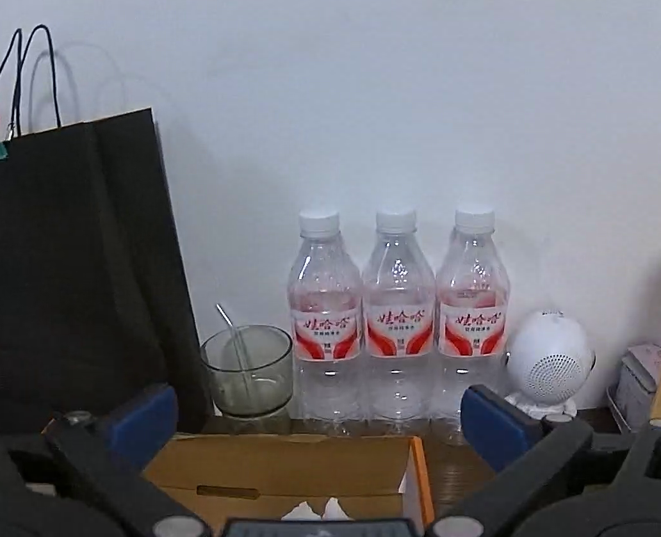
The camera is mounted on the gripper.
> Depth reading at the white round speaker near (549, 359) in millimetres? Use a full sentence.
The range from the camera to the white round speaker near (549, 359) is 374 millimetres.
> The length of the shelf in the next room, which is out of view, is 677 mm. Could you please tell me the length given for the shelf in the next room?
It is 677 mm.
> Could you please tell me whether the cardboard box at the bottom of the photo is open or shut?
The cardboard box is open.
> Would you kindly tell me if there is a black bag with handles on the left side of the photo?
Yes, there is.
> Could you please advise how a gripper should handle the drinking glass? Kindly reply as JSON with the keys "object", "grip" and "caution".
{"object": "drinking glass", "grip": "hold gently around the sides and keep it upright", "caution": "avoid squeezing hard, and mind the thin stick leaning inside it"}
